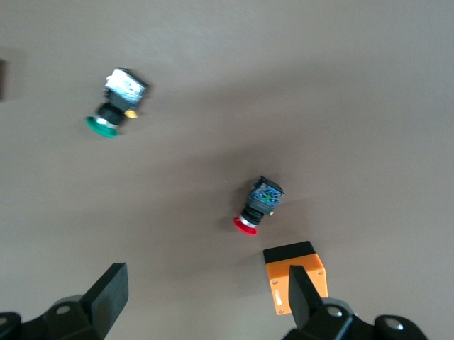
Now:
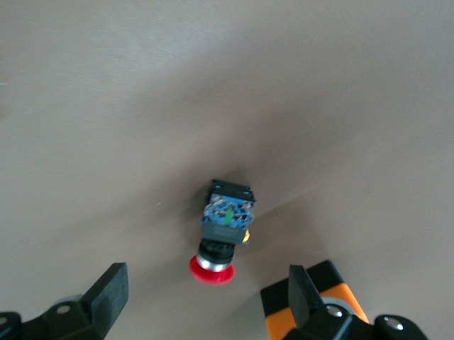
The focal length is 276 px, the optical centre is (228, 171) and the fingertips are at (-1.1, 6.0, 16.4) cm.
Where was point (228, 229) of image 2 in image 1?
[264, 205]
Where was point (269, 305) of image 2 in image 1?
[269, 257]
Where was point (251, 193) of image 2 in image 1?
[281, 189]
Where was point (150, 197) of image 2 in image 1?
[219, 173]
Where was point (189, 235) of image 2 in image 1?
[235, 204]
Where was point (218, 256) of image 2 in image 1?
[254, 219]
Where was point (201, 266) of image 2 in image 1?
[241, 221]
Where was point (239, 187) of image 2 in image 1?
[275, 184]
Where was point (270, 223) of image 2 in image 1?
[284, 209]
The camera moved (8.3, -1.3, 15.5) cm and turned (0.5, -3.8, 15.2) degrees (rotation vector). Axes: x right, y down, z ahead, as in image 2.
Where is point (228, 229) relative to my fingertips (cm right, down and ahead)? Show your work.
Same point in image 1: (264, 205)
Lens distortion: small
Corrected for the turn = (264, 205) rotated by (-0.5, 3.8, -15.2) degrees = (291, 195)
Shift in x = 291 − 228 = 63 px
Pixels from centre = 291 − 228 = 63 px
Depth = (focal length × move right − pixels from centre × move ahead) ÷ shift = (276 × 8.3 − 63 × 15.5) ÷ 63 = (2290.8 − 976.5) ÷ 63 = 1314.3 ÷ 63 = 20.9 cm
Right of the camera = (x − centre x) × depth ÷ focal length = (228 − 228) × 20.9 ÷ 276 = 0.0 cm
Down from the camera = (y − centre y) × depth ÷ focal length = (229 − 171) × 20.9 ÷ 276 = 4.4 cm
From the fingertips = (right, down, depth) − fingertips = (0.0, 4.4, 20.9) − (-1.1, 6.0, 16.4) = (1.1, -1.6, 4.5) cm
Is that point where the fingertips would close? no
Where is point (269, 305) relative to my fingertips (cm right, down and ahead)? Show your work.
Same point in image 1: (269, 257)
Lens distortion: small
Corrected for the turn = (269, 257) rotated by (-0.5, 3.8, -15.2) degrees = (310, 244)
Shift in y = 244 − 305 = -61 px
Pixels from centre = 244 − 171 = 73 px
Depth = (focal length × move down − pixels from centre × move ahead) ÷ shift = (276 × (-1.3) − 73 × 15.5) ÷ (-61) = (-358.8 − 1131.5) ÷ (-61) = -1490.3 ÷ (-61) = 24.4 cm
Right of the camera ≈ 3.6 cm
Down from the camera ≈ 12.0 cm
From the fingertips = (right, down, depth) − fingertips = (3.6, 12.0, 24.4) − (-1.1, 6.0, 16.4) = (4.7, 6.0, 8.0) cm
Is that point where the fingertips would close? no
